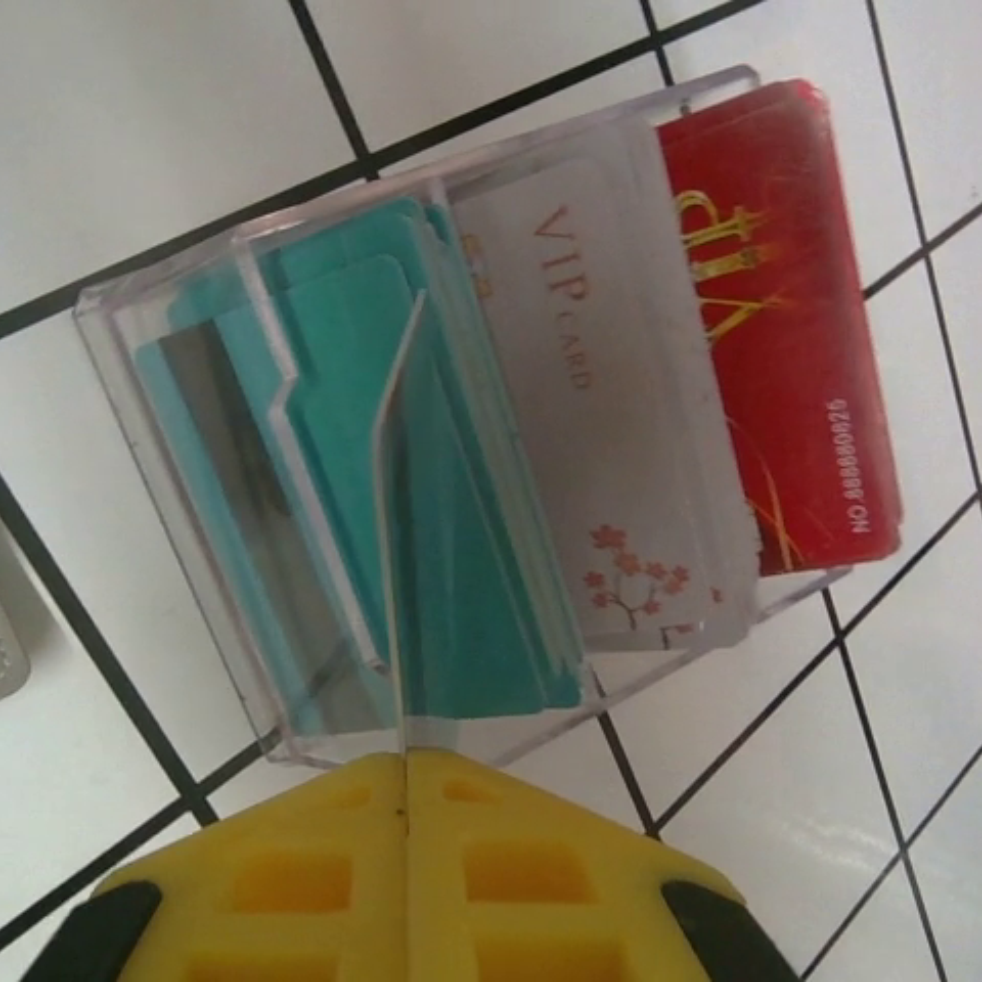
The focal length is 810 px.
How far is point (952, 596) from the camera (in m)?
0.310
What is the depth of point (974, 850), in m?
0.331
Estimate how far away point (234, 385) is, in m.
0.136
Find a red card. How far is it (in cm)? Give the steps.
Position in the image: (749, 162)
Opposite edges: (737, 99), (844, 563)
Size in pixels = √((844 - 737)² + (563 - 99)²) = 476 px
Real size ≈ 8.8 cm
Depth = focal length · real size / size in pixels = 810 · 8.8 / 476 = 15.0 cm
